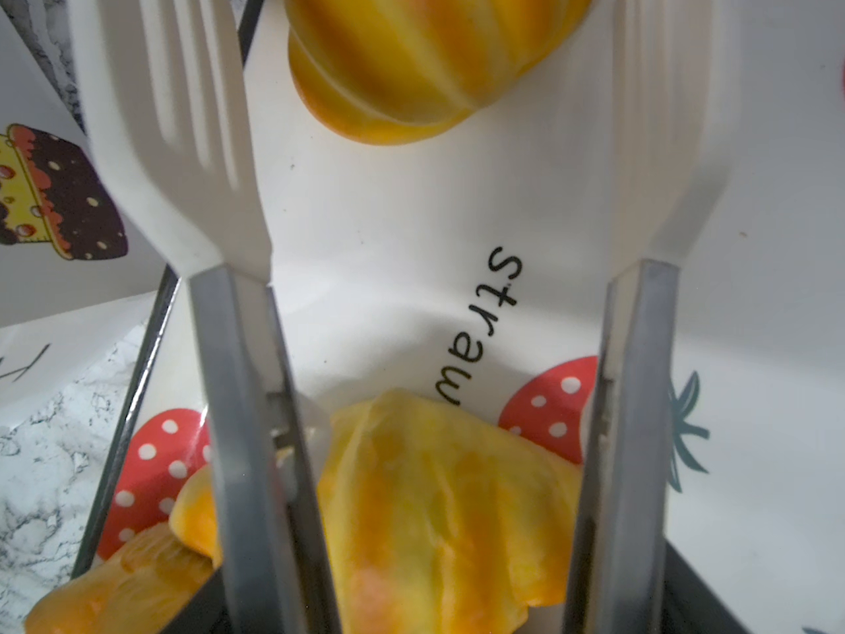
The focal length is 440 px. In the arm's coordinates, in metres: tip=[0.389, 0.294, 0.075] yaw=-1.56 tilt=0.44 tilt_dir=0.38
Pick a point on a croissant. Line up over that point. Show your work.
Croissant: pixel (433, 532)
Where the gripper would land: (500, 445)
Gap right in the picture ≈ -0.015 m
Gap up in the picture ≈ -0.014 m
Picture right, in the arm's axes = (cos(yaw), sin(yaw)) = (cos(-1.56), sin(-1.56)) = (0.011, -1.000)
Picture up, in the arm's axes = (-sin(yaw), cos(yaw)) = (1.000, 0.011)
Move = gap right × picture right + gap up × picture up = -0.015 × (0.011, -1.000) + (-0.014) × (1.000, 0.011) = (-0.014, 0.015) m
Target = tip + move = (0.389, 0.294) + (-0.014, 0.015) = (0.375, 0.309) m
Length of the move = √((-0.014)² + 0.015²) = 0.021 m
Lined up already (within 0.02 m)? 0.021 ≥ 0.02, so no
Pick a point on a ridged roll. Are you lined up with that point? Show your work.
Ridged roll: pixel (440, 4)
Where the gripper would land: (500, 445)
Gap right in the picture ≈ -0.012 m
Gap up in the picture ≈ 0.104 m
Picture right, in the arm's axes = (cos(yaw), sin(yaw)) = (cos(-1.56), sin(-1.56)) = (0.011, -1.000)
Picture up, in the arm's axes = (-sin(yaw), cos(yaw)) = (1.000, 0.011)
Move = gap right × picture right + gap up × picture up = -0.012 × (0.011, -1.000) + 0.104 × (1.000, 0.011) = (0.104, 0.013) m
Target = tip + move = (0.389, 0.294) + (0.104, 0.013) = (0.493, 0.307) m
Length of the move = √(0.104² + 0.013²) = 0.105 m
Lined up (within 0.02 m)? 0.105 ≥ 0.02, so no
